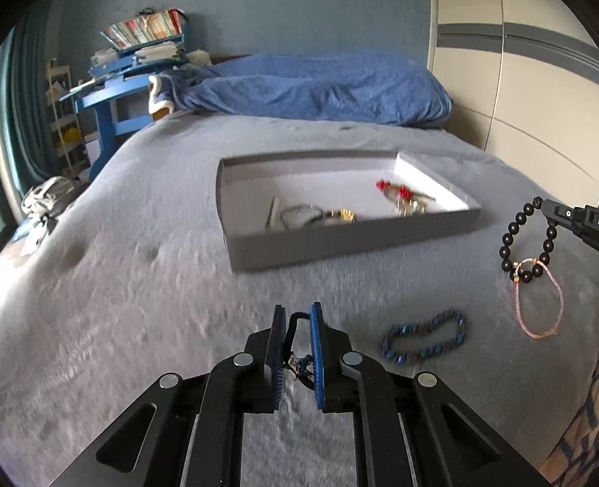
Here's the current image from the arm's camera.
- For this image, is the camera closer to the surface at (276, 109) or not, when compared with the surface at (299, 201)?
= Nope.
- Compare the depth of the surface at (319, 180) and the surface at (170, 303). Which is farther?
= surface at (319, 180)
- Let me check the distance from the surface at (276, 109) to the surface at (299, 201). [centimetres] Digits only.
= 80.0
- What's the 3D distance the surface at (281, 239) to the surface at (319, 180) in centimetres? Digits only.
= 18.4
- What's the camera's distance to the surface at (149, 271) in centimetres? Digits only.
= 18.5
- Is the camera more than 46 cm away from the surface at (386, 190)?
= Nope.
